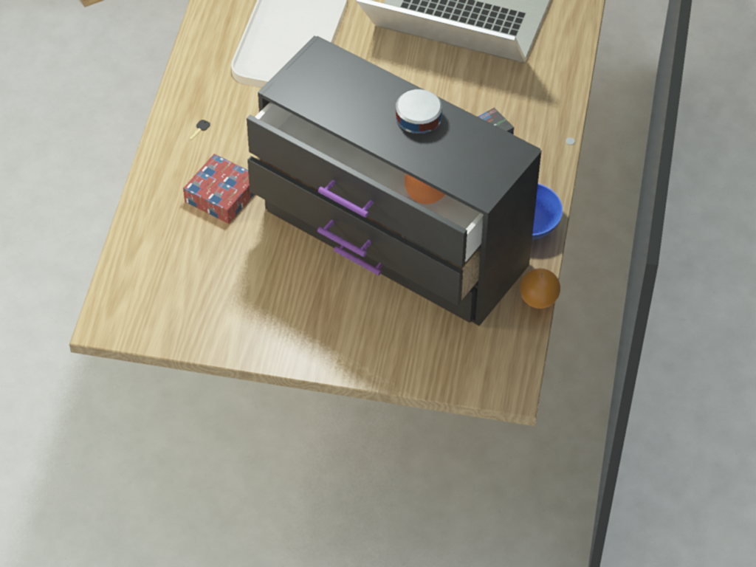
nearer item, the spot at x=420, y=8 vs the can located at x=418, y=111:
The can located at x=418, y=111.
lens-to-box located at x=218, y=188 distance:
3.89 m.
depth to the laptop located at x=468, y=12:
4.24 m.
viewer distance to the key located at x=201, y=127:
4.04 m.
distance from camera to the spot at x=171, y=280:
3.80 m.
